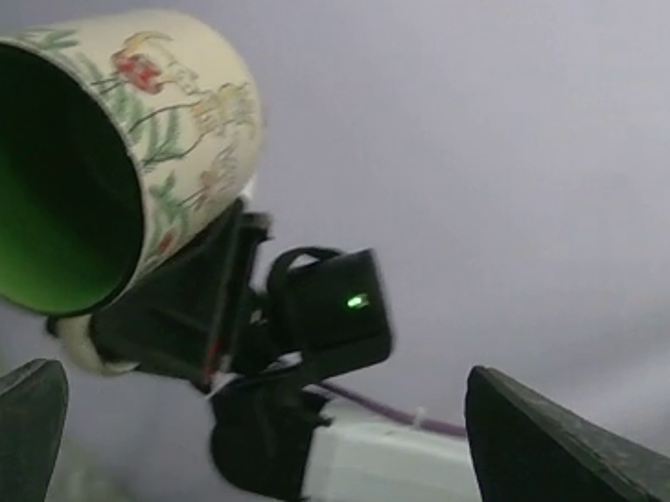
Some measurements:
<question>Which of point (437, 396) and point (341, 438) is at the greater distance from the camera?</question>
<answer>Point (437, 396) sits farther back.</answer>
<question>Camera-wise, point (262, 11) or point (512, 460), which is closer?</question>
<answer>Point (512, 460), I think.</answer>
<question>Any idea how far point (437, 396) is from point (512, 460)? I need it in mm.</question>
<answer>~663 millimeters</answer>
